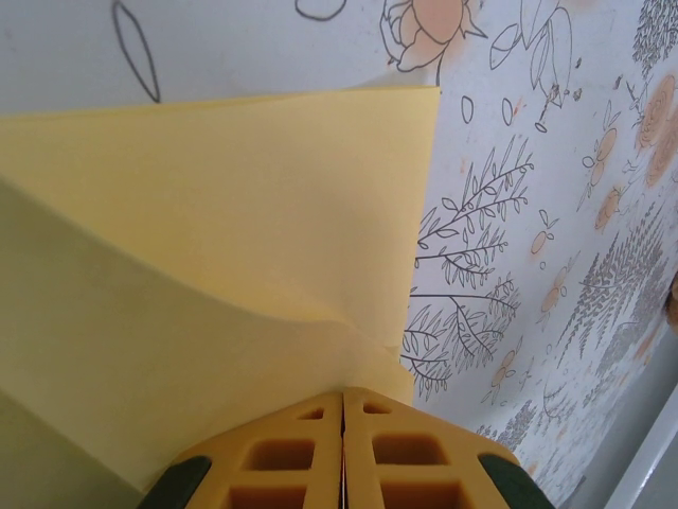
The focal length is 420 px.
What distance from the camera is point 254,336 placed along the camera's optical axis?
0.07m

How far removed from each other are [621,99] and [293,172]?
12.6 cm

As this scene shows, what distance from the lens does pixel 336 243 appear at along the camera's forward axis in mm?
72

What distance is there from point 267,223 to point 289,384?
3.3cm

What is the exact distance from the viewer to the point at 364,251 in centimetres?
7.8

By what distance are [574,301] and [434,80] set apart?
0.524 ft

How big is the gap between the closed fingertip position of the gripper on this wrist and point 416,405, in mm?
38

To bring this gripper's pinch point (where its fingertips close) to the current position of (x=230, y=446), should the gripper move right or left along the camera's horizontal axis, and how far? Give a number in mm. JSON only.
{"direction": "left", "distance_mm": 19}

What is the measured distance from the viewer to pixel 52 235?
1.75 inches

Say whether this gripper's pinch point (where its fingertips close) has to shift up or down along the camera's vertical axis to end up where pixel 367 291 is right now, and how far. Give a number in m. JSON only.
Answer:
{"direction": "up", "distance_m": 0.028}

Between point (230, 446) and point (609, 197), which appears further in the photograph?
point (609, 197)

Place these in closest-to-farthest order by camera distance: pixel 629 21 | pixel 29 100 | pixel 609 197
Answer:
pixel 29 100 → pixel 629 21 → pixel 609 197

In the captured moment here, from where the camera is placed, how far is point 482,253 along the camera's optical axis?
111 millimetres

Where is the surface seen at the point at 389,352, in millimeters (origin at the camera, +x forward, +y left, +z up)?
(98, -13, -23)

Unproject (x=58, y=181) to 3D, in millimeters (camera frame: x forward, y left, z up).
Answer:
(43, 28, 8)

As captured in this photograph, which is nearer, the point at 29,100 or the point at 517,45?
the point at 29,100

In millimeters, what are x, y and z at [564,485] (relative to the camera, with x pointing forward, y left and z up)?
(475, -264, -265)

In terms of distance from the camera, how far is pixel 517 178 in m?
0.11

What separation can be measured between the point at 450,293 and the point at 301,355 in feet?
0.16

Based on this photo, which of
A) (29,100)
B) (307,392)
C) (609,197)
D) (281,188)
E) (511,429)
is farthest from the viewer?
(511,429)

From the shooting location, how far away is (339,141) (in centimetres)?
6.4

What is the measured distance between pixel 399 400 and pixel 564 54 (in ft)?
0.31

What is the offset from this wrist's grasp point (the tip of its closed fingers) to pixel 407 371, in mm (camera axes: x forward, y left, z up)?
(15, -17, 4)

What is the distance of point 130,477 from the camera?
0.06 m

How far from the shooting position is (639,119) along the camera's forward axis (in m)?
0.15
